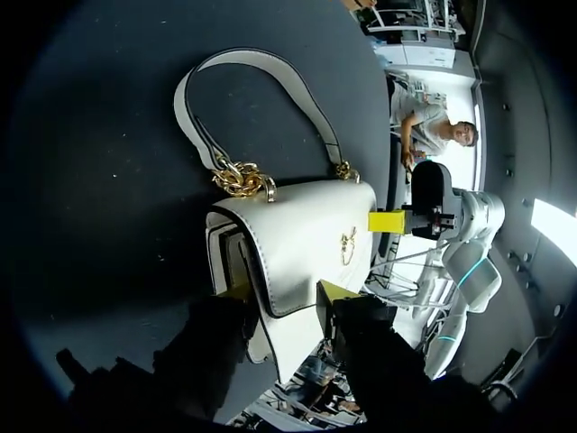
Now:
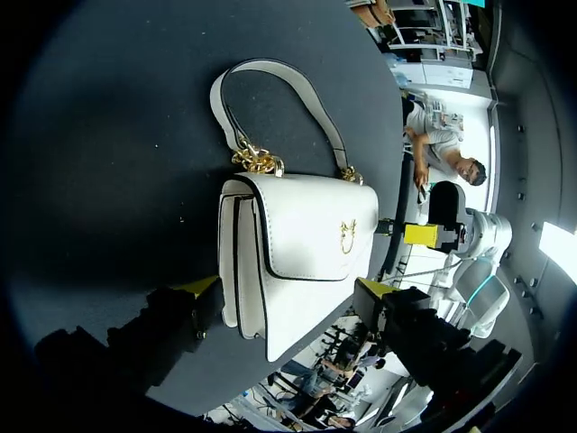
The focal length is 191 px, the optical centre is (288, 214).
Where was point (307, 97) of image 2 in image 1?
[294, 88]
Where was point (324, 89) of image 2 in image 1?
[310, 78]
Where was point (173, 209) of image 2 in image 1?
[150, 247]
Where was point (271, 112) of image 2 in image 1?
[253, 109]
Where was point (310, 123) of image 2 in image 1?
[298, 117]
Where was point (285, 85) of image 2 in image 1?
[267, 76]
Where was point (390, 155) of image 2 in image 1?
[379, 141]
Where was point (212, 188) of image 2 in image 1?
[192, 215]
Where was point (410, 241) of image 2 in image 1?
moved
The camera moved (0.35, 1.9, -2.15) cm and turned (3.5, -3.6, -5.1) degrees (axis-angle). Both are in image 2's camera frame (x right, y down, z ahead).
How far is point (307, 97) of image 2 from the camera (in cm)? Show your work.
Match in image 1: (294, 88)
Lens distortion: too large to triangulate
Estimated depth ≈ 16.2 cm
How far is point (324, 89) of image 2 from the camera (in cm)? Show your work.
Match in image 1: (310, 78)
Lens distortion: too large to triangulate
Estimated depth ≈ 19.1 cm
